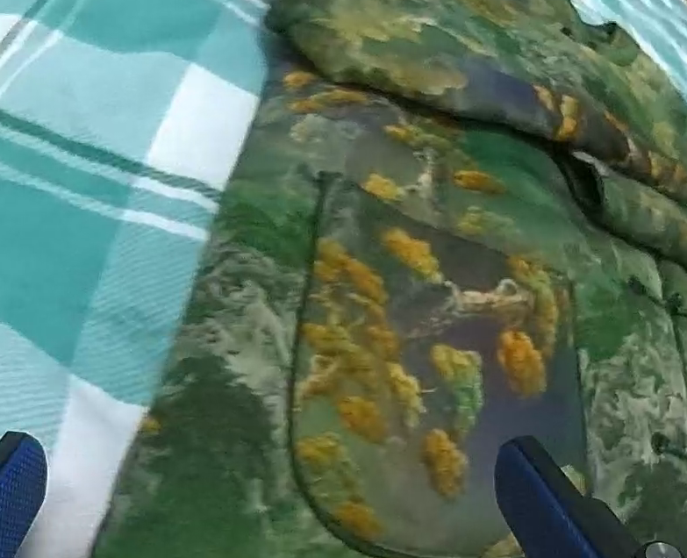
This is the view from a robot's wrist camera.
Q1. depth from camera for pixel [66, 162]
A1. 205 mm, roughly.

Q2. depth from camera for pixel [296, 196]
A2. 215 mm, roughly.

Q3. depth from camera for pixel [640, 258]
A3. 312 mm, roughly.

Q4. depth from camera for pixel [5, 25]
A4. 224 mm, roughly.

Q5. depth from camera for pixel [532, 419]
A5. 209 mm, roughly.

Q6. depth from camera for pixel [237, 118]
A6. 256 mm, roughly.

